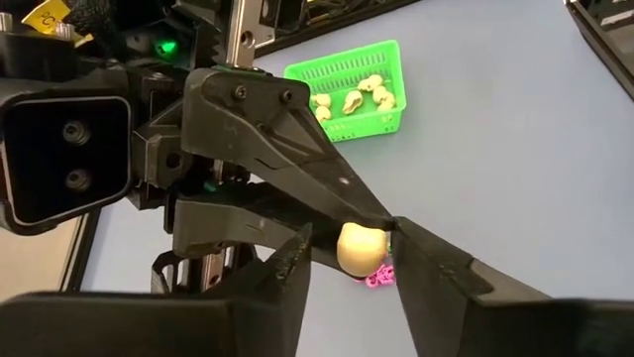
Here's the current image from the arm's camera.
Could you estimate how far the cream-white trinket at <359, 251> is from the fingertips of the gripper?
0.5 in
